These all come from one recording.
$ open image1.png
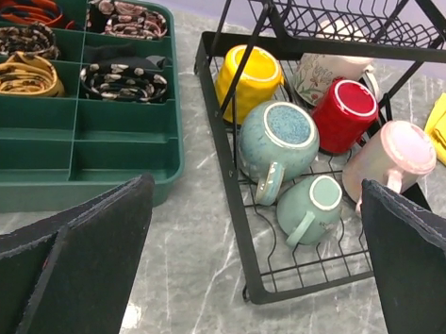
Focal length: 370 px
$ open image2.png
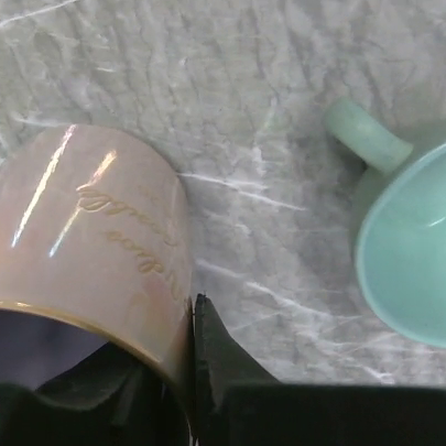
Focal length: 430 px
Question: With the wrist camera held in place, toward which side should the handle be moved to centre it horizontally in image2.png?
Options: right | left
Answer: left

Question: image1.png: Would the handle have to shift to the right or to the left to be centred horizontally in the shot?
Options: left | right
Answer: left

